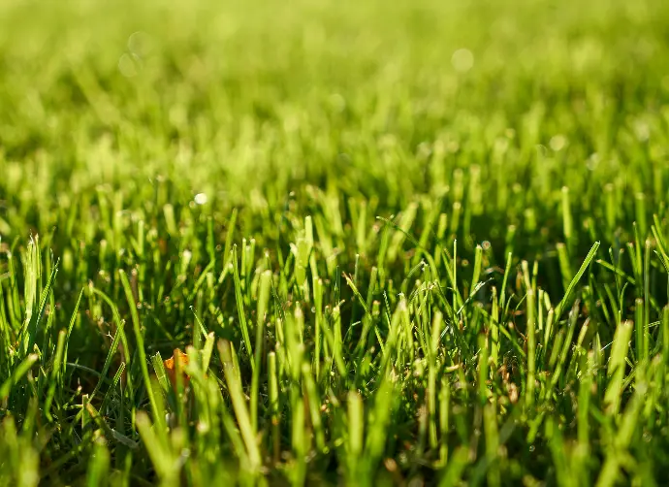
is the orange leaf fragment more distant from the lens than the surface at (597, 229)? no
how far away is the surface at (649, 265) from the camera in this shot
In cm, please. The depth of the surface at (649, 265) is 44.6 cm.
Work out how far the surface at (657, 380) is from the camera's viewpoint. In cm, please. The distance between the camera and the surface at (657, 380) comes out to 34.7 cm.
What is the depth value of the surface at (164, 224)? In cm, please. The distance between the camera and the surface at (164, 224) comes out to 49.9 cm.
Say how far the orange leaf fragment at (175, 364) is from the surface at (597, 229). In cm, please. The distance of the orange leaf fragment at (175, 364) from the surface at (597, 229) is about 20.7 cm.
